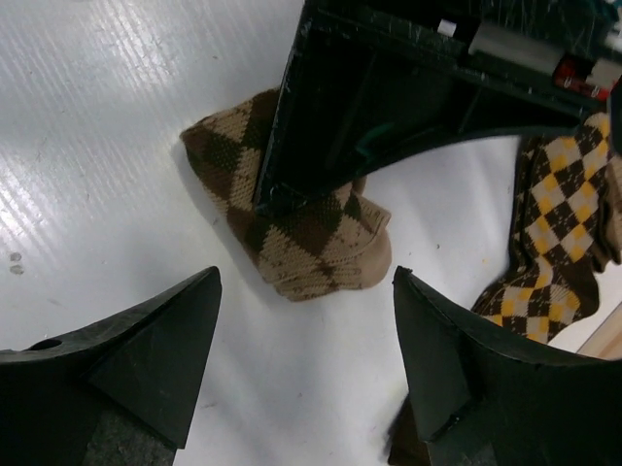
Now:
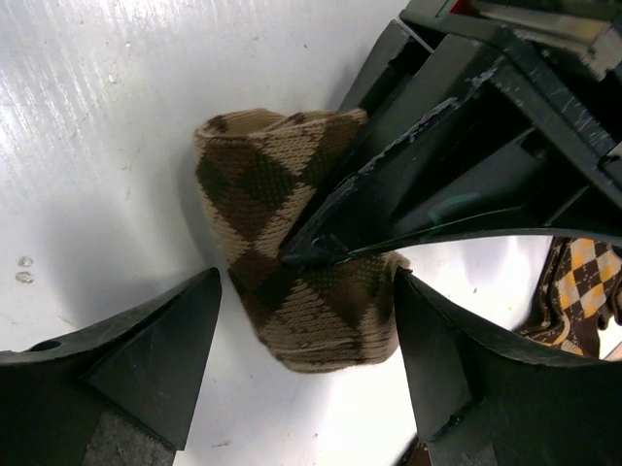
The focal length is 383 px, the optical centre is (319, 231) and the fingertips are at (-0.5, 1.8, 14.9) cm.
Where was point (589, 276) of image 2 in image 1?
[563, 218]
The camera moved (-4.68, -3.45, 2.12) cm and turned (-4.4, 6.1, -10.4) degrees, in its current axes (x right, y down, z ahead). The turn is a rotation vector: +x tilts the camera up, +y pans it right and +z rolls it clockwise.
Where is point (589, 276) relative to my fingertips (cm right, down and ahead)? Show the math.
In image 1: (563, 218)
Lens distortion: small
Without the rotation = (563, 218) rotated by (4.4, -6.1, 10.4) degrees = (511, 228)
Shift in x = 511 − 589 = -78 px
Pixels from centre = 511 − 319 = 192 px
Depth = (focal length × move right − pixels from centre × move ahead) ÷ shift = (383 × (-4.68) − 192 × 2.12) ÷ (-78) = (-1792.44 − 407.04) ÷ (-78) = -2199.48 ÷ (-78) = 28.2 cm
Right of the camera ≈ 20.2 cm
Down from the camera ≈ 3.4 cm
From the fingertips = (right, down, depth) − fingertips = (20.2, 3.4, 28.2) − (-0.5, 1.8, 14.9) = (20.7, 1.6, 13.3) cm
If I closed now, would that point be between the fingertips? no
